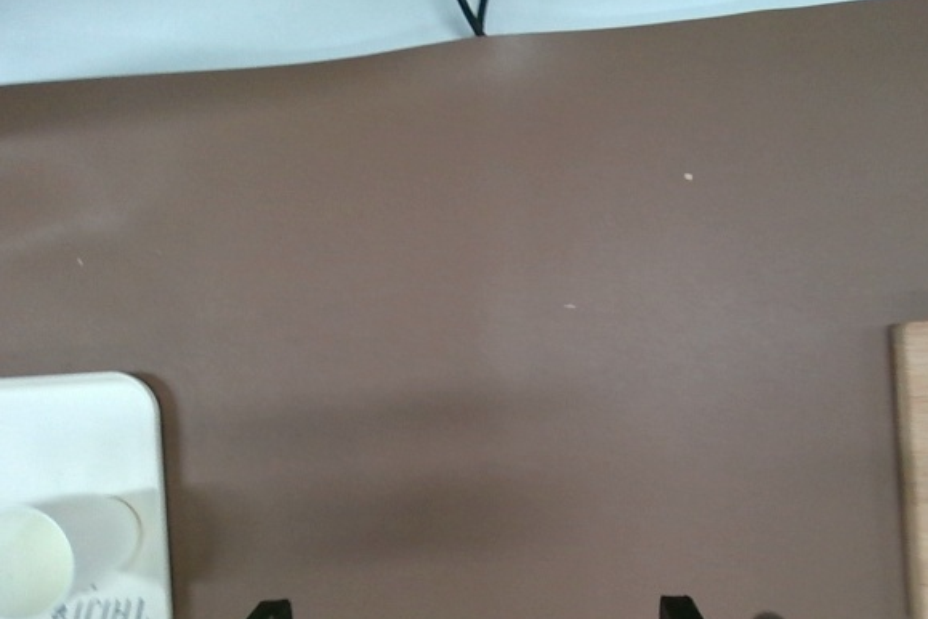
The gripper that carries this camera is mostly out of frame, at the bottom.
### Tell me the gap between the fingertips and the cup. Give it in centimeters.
The cup is 37.6 centimeters away.

